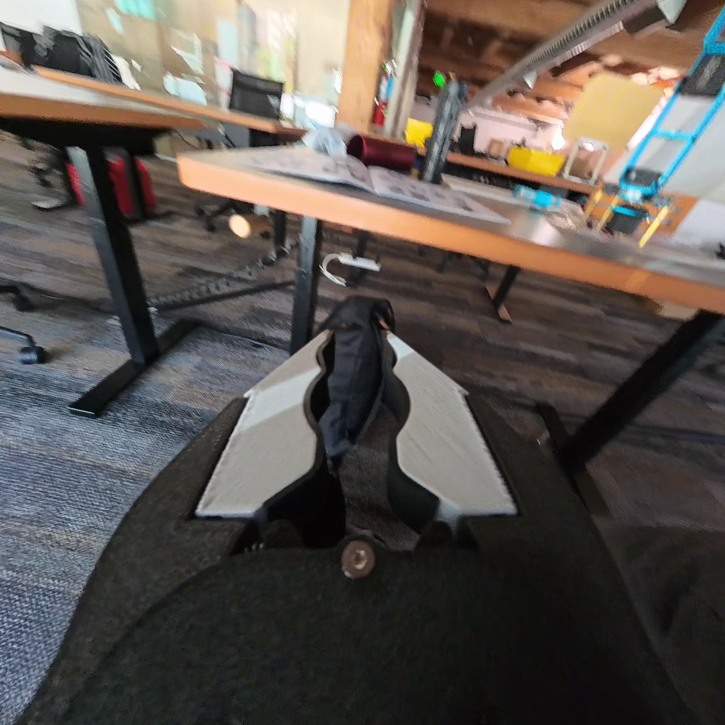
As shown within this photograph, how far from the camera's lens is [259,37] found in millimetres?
3471

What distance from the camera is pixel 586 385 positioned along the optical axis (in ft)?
5.195

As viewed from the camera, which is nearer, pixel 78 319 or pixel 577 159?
pixel 78 319

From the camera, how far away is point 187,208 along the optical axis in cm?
263.6

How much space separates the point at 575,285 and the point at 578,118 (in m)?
2.042

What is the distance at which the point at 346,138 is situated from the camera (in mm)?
686

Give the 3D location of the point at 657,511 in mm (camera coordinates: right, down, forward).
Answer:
(1001, 504, 1033)

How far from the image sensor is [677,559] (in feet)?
0.954

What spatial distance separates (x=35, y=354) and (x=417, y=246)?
9.275 feet

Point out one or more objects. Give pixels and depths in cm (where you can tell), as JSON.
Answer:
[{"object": "black backpack", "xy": [353, 377], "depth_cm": 81.7}, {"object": "open booklet", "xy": [353, 172]}, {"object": "orange-edged table", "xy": [431, 231], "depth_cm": 38.1}, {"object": "dark red cylinder", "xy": [380, 151], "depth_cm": 71.1}, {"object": "blue acrylic model", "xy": [635, 196]}]

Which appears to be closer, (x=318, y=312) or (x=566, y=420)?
(x=566, y=420)

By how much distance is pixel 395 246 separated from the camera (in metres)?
2.894

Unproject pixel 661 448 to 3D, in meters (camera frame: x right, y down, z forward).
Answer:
(1.272, 0.367, 1.295)

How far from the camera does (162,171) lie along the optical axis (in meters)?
3.568

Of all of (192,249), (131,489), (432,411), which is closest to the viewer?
(432,411)

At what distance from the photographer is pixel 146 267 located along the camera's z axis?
1697 millimetres

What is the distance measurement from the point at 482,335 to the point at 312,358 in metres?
1.834

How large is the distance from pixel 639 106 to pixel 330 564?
2079mm
